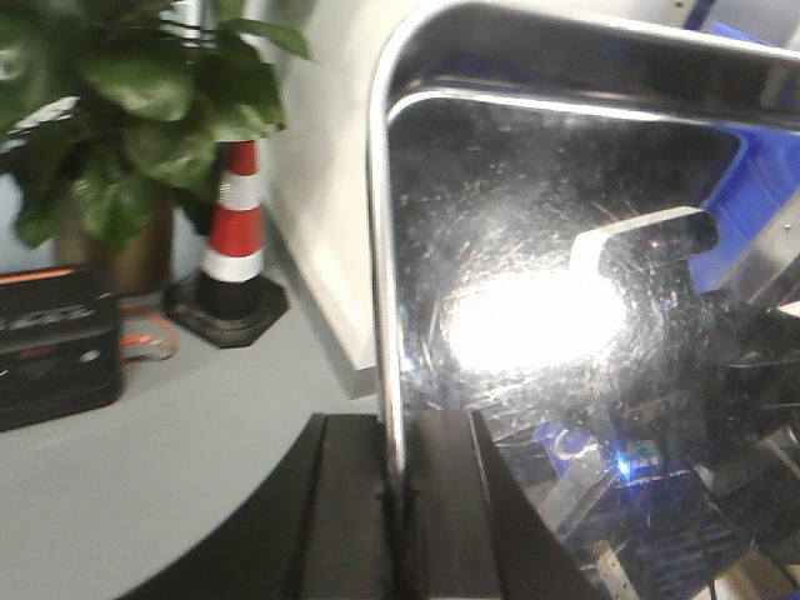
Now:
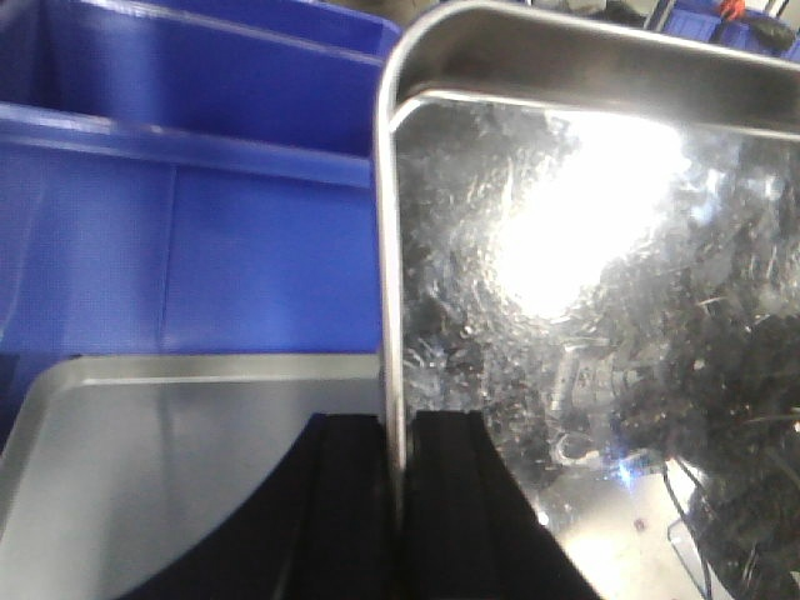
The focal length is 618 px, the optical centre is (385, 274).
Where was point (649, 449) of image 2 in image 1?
[648, 441]
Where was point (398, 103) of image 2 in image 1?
[392, 99]
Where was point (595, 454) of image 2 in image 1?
[594, 448]
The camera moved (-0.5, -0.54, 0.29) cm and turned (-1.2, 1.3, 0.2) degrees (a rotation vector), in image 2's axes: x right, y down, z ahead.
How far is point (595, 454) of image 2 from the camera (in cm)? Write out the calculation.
Match in image 1: (594, 448)
Lens distortion: small
With the camera's turn undone = (594, 448) rotated by (1.2, -1.3, -0.2) degrees = (578, 432)
Shift in y = 432 − 454 = -22 px
Pixels from centre = 432 − 274 = 158 px
Depth = (focal length × move down − pixels from centre × move ahead) / shift = (618 × (-0.54) − 158 × 0.29) / (-22) = (-333.72 − 45.82) / (-22) = -379.54 / (-22) = 17.3 cm
